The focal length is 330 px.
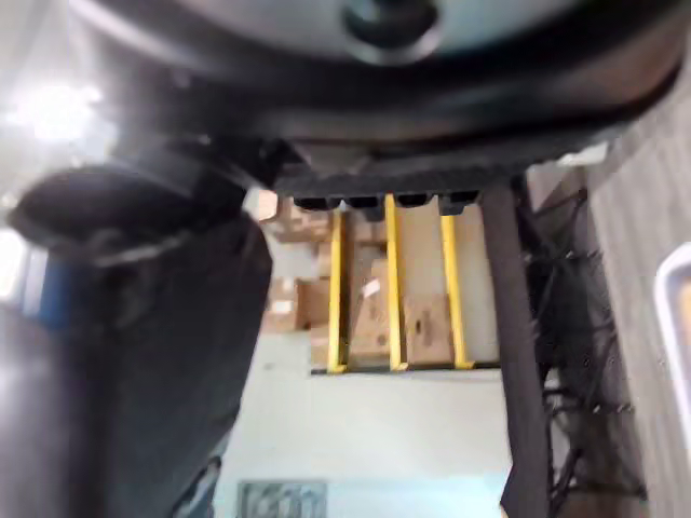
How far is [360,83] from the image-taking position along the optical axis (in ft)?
0.149

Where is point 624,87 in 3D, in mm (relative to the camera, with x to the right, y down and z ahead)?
(36, -24, 43)

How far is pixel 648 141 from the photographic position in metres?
1.083

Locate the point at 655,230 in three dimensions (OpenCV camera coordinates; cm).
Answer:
(101.3, -11.9, 109.1)

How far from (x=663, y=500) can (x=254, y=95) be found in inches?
68.56

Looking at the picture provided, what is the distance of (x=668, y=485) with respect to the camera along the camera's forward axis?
108.1 cm

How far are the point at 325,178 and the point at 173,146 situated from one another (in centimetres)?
3.3

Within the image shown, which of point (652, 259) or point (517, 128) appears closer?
point (517, 128)

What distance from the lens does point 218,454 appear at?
7.5 cm

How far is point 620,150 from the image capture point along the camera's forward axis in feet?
4.030

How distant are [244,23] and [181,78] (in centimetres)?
1.2

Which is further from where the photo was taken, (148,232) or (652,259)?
(652,259)

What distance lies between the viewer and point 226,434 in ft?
0.253

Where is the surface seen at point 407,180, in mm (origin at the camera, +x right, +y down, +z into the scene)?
(13, -20, 78)

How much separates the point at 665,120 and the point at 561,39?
1.421 m

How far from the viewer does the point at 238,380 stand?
0.077 m

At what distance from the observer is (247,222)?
76 millimetres

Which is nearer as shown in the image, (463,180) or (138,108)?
(138,108)

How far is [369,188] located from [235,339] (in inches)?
1.89

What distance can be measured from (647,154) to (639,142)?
2.29 inches

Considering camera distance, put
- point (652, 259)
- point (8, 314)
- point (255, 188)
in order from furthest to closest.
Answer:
point (652, 259) > point (255, 188) > point (8, 314)

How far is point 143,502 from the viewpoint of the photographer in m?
0.061

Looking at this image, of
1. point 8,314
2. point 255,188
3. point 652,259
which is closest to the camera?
point 8,314
